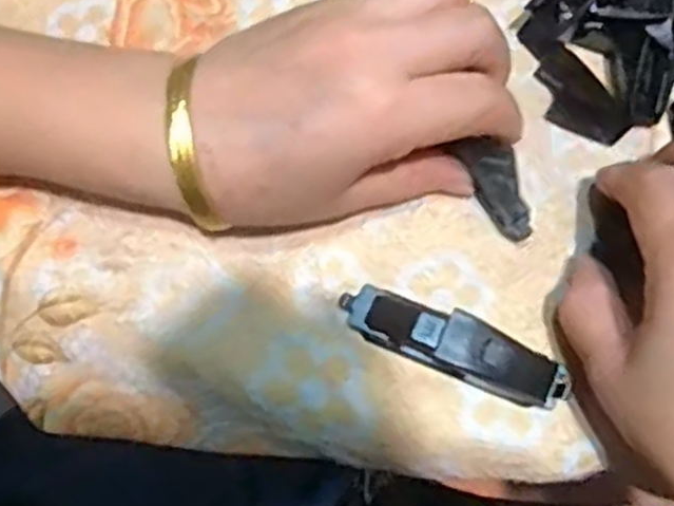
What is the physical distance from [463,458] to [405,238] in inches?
3.23

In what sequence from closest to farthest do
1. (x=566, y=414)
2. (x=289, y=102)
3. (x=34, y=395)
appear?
(x=289, y=102) → (x=566, y=414) → (x=34, y=395)

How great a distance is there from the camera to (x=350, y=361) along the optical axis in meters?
0.282

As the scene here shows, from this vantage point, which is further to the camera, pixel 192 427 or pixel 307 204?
pixel 192 427

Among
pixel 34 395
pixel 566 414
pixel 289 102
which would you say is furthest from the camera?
pixel 34 395

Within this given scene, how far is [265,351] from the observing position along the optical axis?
0.285 m

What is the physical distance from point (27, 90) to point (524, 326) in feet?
0.614

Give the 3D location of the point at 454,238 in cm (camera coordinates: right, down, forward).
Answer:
(4.3, -0.5, 29.1)

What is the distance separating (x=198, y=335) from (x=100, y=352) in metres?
0.038

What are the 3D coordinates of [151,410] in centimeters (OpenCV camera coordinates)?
(-7.2, 6.1, 31.0)

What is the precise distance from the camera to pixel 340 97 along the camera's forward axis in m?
0.235

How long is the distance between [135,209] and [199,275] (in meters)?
0.035

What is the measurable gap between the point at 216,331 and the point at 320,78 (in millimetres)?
102

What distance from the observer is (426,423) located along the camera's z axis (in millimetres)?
274

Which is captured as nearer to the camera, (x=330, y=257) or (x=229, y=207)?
(x=229, y=207)

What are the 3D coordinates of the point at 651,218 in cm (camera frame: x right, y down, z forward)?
(9.3, -1.0, 23.1)

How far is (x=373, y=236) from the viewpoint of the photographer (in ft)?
0.968

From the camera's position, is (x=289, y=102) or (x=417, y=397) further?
(x=417, y=397)

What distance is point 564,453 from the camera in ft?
0.884

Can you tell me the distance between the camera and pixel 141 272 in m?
0.293

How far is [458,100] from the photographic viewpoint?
0.243 m

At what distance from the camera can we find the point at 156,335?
28.8cm

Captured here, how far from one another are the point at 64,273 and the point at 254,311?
0.239 ft
